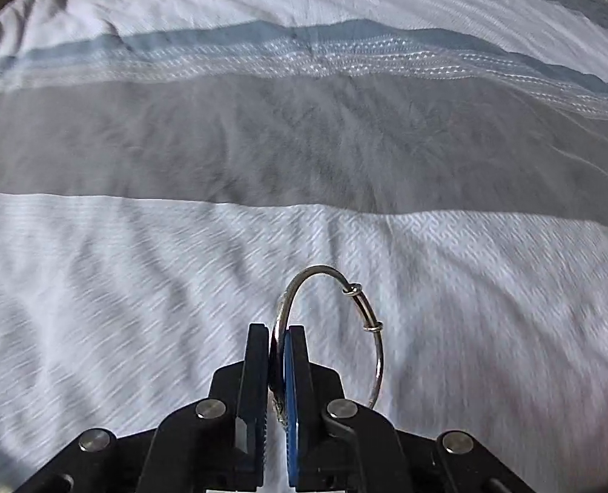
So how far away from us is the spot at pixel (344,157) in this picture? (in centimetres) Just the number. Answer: 25.0
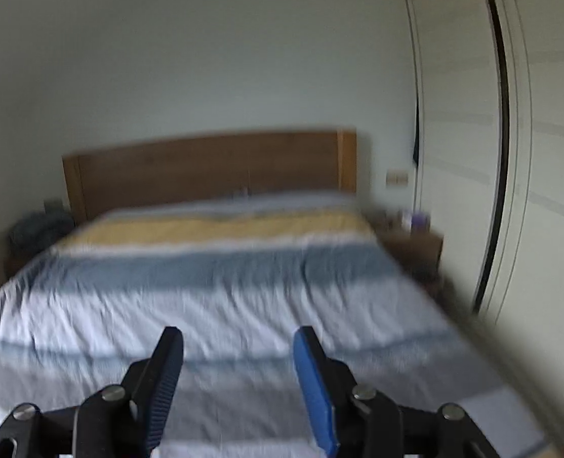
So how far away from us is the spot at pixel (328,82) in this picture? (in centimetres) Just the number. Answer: 175.0
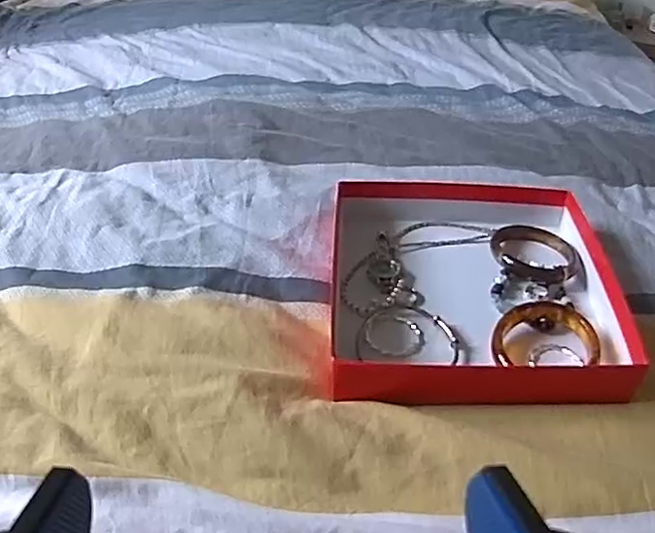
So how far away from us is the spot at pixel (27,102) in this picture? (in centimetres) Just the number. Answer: 77.6
